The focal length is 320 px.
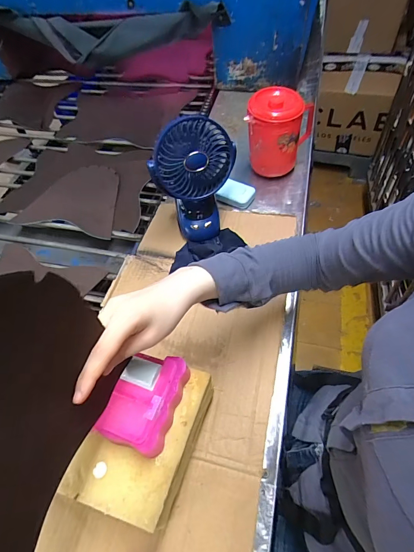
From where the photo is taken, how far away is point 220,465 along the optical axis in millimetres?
437

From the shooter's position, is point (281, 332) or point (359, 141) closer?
point (281, 332)

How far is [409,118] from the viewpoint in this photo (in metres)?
1.051

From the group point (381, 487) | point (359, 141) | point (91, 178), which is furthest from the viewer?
point (359, 141)

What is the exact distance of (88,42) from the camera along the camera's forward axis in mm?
905

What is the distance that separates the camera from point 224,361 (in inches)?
20.22

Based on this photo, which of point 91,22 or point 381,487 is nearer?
point 381,487

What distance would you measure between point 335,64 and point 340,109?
8.76 inches

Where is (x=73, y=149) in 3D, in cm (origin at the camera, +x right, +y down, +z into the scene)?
(-38.3, -36.3, 92.3)

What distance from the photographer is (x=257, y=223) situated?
667mm

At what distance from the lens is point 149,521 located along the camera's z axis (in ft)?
1.079

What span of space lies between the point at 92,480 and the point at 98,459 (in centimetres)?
2.0

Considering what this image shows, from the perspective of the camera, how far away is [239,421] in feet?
1.531

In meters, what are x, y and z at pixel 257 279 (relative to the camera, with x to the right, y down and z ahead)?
(0.063, 0.004, 0.397)

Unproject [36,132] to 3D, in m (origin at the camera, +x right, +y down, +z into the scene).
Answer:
(-0.528, -0.443, 0.990)

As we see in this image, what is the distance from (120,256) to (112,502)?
45.2 cm

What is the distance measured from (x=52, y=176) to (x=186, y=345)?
0.661 metres

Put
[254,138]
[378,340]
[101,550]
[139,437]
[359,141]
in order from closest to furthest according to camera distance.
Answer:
1. [378,340]
2. [139,437]
3. [101,550]
4. [254,138]
5. [359,141]

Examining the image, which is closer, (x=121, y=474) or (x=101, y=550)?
(x=121, y=474)

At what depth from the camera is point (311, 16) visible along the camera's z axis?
80.6 centimetres

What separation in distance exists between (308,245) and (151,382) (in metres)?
0.269

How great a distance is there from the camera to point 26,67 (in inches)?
46.31

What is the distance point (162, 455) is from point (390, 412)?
0.243 metres
